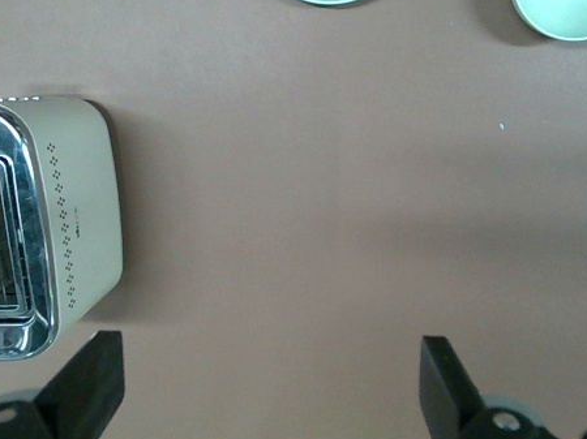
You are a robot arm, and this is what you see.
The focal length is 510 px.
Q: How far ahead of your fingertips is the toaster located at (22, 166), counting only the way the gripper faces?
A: Counting only the direction the gripper points, the toaster located at (22, 166) is ahead of the jaw tips by 11.3 in.
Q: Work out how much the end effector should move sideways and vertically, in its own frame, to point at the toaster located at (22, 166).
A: To line the gripper up with the toaster located at (22, 166) in its own frame, it should move 9.5 in to the left and 1.7 in up.
